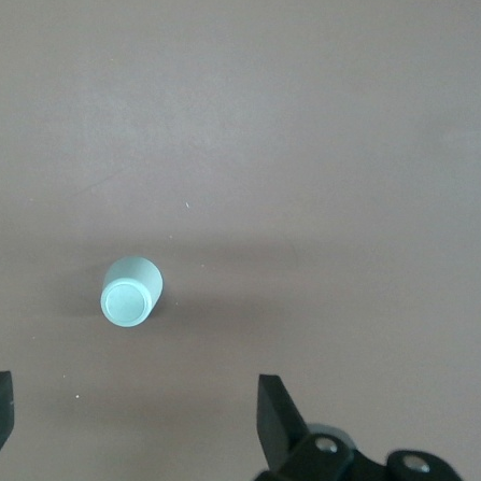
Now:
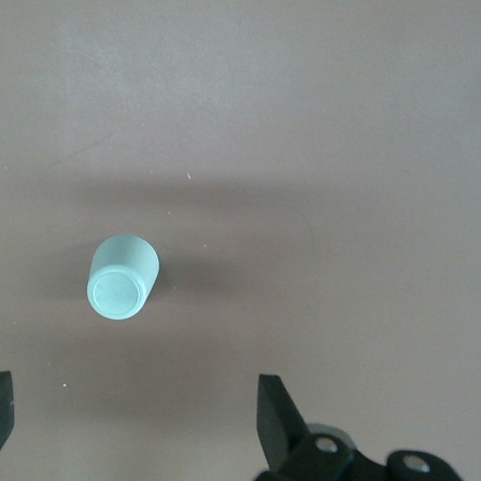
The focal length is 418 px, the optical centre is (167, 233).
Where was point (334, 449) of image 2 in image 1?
on the gripper
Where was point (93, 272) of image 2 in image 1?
[105, 285]
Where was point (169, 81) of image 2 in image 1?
[169, 126]
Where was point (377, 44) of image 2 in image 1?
[340, 94]
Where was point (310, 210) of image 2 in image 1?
[293, 233]
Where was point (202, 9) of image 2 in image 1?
[196, 68]
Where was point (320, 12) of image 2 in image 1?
[292, 70]
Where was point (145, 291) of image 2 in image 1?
[151, 302]
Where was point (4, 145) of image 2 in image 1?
[31, 181]
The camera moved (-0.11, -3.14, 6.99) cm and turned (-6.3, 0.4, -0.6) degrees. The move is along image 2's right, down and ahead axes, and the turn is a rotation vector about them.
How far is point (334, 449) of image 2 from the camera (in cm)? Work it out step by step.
In image 1: it moves with the camera, so can't triangulate
Estimated depth ≈ 10.2 cm
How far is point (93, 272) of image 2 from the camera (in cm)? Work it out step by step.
In image 1: (105, 285)
Lens distortion: small
Without the rotation = (105, 285) rotated by (6.3, -0.4, 0.6) degrees = (102, 238)
Disparity in y = 238 − 272 = -34 px
Pixels from centre = 238 − 233 = 5 px
Depth = (focal length × move down − pixels from centre × move ahead) ÷ disparity = (418 × (-3.14) − 5 × 6.99) ÷ (-34) = (-1312.52 − 34.95) ÷ (-34) = -1347.47 ÷ (-34) = 39.6 cm
